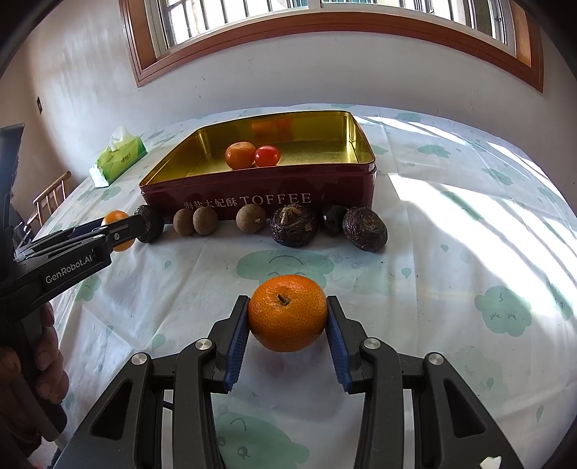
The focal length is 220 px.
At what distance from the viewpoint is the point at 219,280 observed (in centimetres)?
16.0

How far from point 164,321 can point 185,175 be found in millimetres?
221

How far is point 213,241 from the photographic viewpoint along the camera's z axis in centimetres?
18.9

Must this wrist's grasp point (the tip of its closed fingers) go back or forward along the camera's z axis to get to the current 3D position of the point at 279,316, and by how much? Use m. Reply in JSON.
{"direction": "back", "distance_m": 0.034}

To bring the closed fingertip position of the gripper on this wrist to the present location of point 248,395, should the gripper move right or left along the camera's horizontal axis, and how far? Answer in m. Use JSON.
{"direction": "left", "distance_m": 0.023}

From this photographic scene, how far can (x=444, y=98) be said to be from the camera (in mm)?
410

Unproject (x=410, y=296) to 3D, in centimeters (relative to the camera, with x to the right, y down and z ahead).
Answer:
(8.2, 3.4, 12.9)

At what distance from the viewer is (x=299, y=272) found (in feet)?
0.516

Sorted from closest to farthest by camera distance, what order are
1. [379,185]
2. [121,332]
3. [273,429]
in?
[273,429] → [121,332] → [379,185]

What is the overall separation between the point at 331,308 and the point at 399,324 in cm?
5.3

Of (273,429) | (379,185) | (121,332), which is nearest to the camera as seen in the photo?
(273,429)

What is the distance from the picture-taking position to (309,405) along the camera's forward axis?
0.096m

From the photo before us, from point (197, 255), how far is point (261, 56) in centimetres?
66.2

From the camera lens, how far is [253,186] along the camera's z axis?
0.176 m

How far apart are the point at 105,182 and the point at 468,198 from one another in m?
0.631

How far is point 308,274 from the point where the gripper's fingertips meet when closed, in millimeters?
33

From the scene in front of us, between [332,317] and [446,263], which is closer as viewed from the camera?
[332,317]

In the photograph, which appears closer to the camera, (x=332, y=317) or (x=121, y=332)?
(x=332, y=317)

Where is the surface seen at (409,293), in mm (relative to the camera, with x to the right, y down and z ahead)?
(82, 33, 131)

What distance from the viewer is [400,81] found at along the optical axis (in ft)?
1.423

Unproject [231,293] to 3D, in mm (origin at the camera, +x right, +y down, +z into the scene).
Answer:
(-39, 34, 151)

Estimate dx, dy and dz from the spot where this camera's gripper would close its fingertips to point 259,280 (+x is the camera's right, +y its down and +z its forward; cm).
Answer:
(-2.1, -1.2, 2.7)

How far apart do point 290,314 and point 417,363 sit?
0.194 feet

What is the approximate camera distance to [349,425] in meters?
0.084

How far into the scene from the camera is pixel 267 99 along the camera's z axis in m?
0.601

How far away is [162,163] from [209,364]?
0.248 metres
